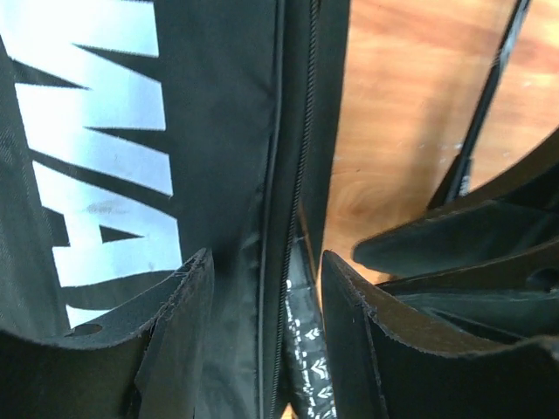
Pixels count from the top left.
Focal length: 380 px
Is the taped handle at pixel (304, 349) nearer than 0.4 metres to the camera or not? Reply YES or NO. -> YES
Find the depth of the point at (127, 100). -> 13.9 centimetres
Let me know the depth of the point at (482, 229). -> 16.2 centimetres
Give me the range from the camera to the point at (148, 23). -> 13.2 centimetres
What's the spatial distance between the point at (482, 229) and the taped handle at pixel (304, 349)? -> 9.9 centimetres
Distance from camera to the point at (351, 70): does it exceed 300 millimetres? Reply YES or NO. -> NO
